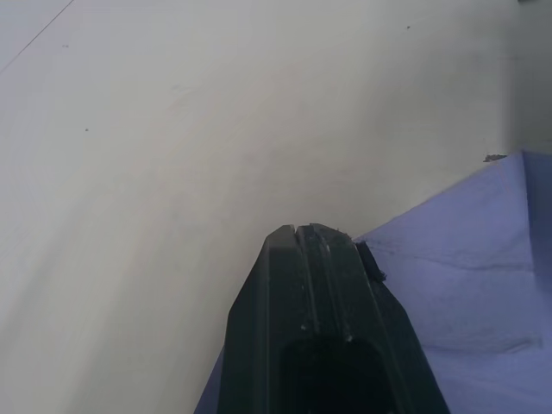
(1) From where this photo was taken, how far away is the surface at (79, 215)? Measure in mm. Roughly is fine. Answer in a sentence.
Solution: The camera sees the surface at (79, 215) at a depth of 125 mm.
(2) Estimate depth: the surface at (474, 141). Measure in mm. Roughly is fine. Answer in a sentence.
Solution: The distance from the camera to the surface at (474, 141) is 106 mm.
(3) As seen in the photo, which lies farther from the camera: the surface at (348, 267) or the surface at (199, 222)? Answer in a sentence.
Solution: Of the surface at (348, 267) and the surface at (199, 222), the one sitting further away is the surface at (199, 222).
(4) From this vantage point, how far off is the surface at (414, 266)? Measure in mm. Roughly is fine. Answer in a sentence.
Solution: In camera coordinates, the surface at (414, 266) has a depth of 90 mm.
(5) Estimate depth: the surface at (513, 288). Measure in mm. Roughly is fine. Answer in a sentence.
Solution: The camera is separated from the surface at (513, 288) by 78 mm.
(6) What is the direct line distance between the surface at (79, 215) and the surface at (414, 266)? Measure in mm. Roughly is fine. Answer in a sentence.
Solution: The actual distance between the surface at (79, 215) and the surface at (414, 266) is close to 116 mm.
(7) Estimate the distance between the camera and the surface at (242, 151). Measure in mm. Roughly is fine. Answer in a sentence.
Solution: The distance between the lens and the surface at (242, 151) is 127 mm.
